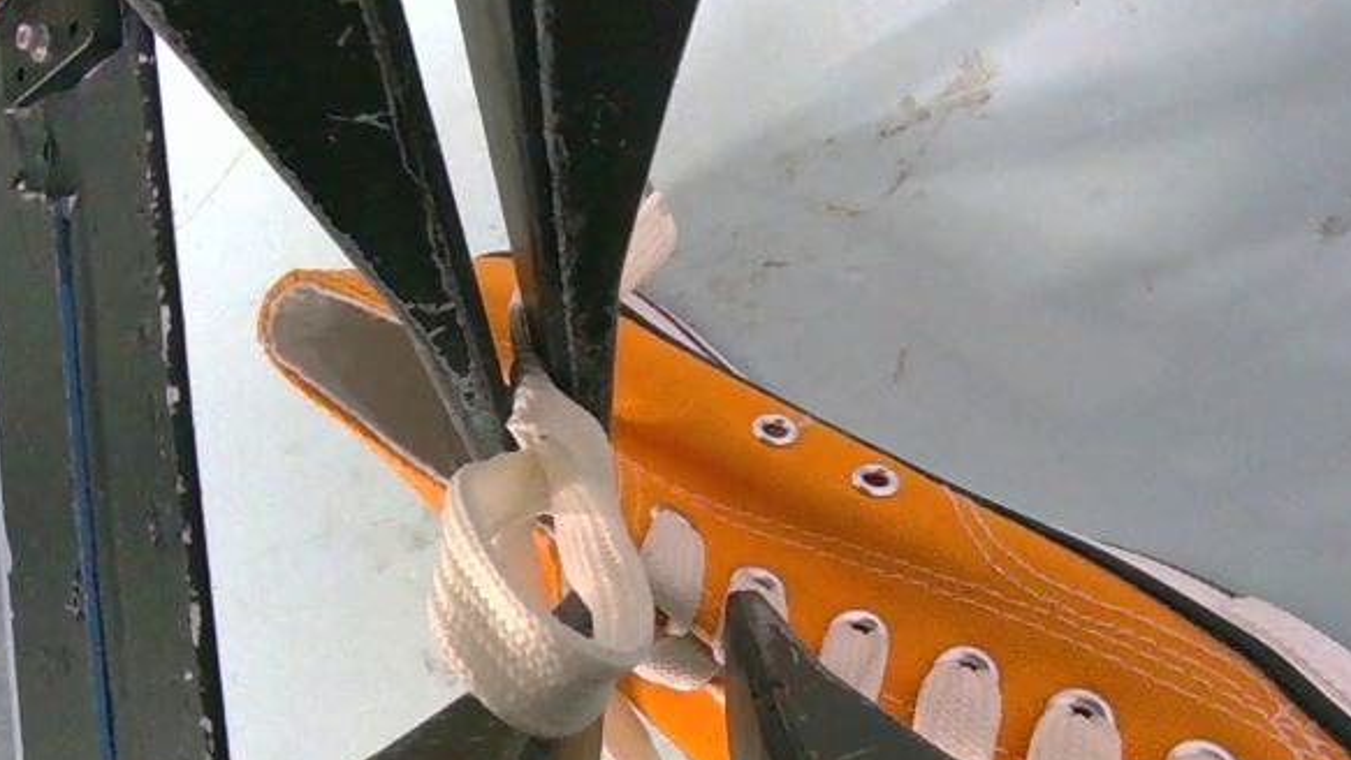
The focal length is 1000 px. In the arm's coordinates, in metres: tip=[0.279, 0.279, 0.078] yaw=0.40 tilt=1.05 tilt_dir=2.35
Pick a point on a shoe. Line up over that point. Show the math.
Shoe: at (1087, 670)
Where the gripper would land: (686, 609)
Gap right in the picture: about 0.055 m
Gap up in the picture: about -0.009 m
Picture right, in the arm's axes = (cos(yaw), sin(yaw)) = (cos(0.40), sin(0.40)) = (0.921, 0.389)
Picture up, in the arm's axes = (-sin(yaw), cos(yaw)) = (-0.389, 0.921)
Move = gap right * picture right + gap up * picture up = 0.055 * (0.921, 0.389) + (-0.009) * (-0.389, 0.921) = (0.054, 0.013) m
Goal = tip + move = (0.279, 0.279) + (0.054, 0.013) = (0.333, 0.292) m
Length of the move = sqrt(0.054^2 + 0.013^2) = 0.056 m
Lined up before moving (within 0.02 m)? 0.056 >= 0.02, so no
